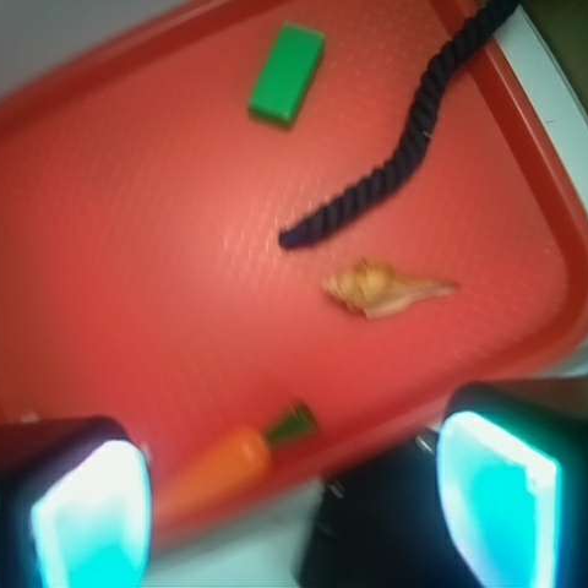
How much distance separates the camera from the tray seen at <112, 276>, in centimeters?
25.4 centimeters
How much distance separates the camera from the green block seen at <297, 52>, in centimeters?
24.6 centimeters
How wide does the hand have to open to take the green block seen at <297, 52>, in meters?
0.029 meters
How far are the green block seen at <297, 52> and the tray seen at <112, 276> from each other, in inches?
7.2 inches
